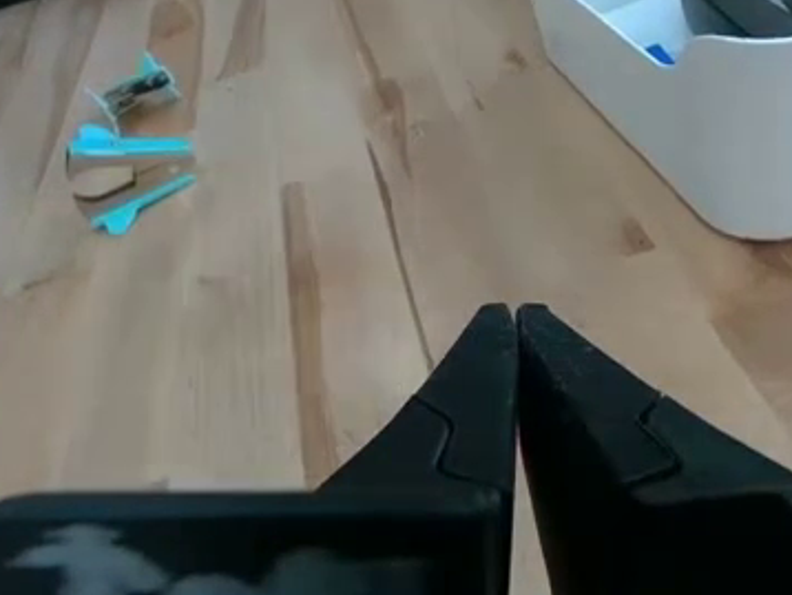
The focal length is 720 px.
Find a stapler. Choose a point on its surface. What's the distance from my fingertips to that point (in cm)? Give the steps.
Where the fingertips would meet: at (528, 349), depth ≈ 10.9 cm
Stapler: at (144, 91), depth ≈ 41.9 cm
Forward = object depth - fingertip depth = 41.9 - 10.9 = 31.0 cm
Right of the fingertips ≈ -19.4 cm
Down from the fingertips ≈ -9.7 cm
Total distance = sqrt(forward^2 + right^2 + down^2) = sqrt(31.0^2 + (-19.4)^2 + (-9.7)^2) = 37.8 cm
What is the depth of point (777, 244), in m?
0.240
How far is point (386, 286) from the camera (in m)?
0.268
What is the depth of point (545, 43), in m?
0.350
